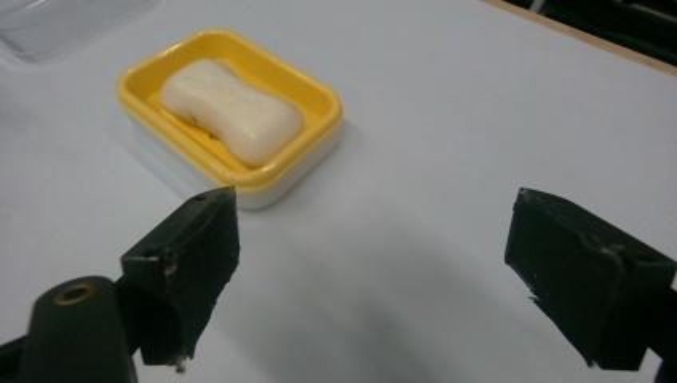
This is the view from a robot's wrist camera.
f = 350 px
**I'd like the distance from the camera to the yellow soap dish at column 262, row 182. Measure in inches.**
Roughly 7.3 in.

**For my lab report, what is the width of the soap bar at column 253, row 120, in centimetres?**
3.7 cm or so.

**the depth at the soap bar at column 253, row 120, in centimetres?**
Around 19.9 cm.

